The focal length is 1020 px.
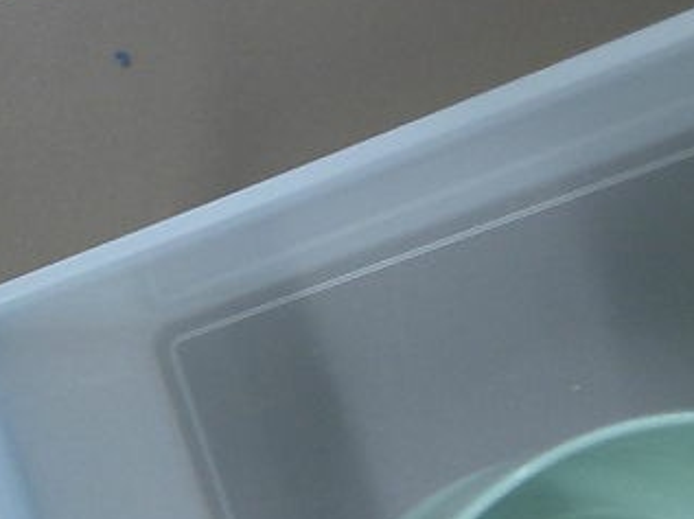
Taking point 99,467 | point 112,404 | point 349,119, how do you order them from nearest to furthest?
point 99,467
point 112,404
point 349,119

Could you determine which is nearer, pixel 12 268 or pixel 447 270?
pixel 447 270

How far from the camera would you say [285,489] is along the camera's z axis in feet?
0.98

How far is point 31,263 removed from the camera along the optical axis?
318 millimetres

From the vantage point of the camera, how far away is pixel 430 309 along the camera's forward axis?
0.29m

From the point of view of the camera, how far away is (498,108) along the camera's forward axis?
0.628 ft

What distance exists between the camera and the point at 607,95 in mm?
286

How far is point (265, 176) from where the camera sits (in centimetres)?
30.5

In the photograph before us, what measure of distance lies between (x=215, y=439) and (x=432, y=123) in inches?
5.78

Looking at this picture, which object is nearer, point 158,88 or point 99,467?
point 99,467

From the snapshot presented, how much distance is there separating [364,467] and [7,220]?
0.451 feet

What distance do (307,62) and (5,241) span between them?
0.370 ft

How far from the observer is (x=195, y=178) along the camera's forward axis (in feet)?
1.01

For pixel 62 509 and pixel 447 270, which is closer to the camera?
pixel 62 509

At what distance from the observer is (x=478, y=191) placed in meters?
0.29

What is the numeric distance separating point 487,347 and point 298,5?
11.4 cm

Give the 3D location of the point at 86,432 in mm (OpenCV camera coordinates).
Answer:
(-68, 45, 260)

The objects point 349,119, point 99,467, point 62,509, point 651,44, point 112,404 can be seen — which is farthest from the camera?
point 349,119

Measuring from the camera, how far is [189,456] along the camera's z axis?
0.998 ft

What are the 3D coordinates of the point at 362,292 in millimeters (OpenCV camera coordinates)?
(4, 10, 297)

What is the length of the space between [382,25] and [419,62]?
1.6 cm

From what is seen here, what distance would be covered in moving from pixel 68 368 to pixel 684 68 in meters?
0.18

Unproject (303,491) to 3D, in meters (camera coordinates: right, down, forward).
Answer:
(-0.013, 0.068, 0.299)
